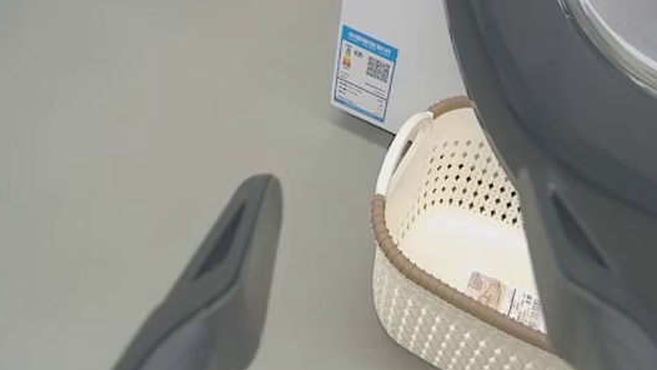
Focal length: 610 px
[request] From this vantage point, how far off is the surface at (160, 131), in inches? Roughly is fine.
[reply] 26 in, roughly.
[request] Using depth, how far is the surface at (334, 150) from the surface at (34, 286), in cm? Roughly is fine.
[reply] Close to 30 cm.
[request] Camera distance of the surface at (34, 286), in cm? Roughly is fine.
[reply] I'd estimate 55 cm.
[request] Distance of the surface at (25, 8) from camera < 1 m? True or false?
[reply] True.
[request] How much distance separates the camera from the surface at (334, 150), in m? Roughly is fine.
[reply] It's about 0.68 m away.
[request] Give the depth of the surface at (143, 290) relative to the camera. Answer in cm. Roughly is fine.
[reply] It's roughly 56 cm from the lens.
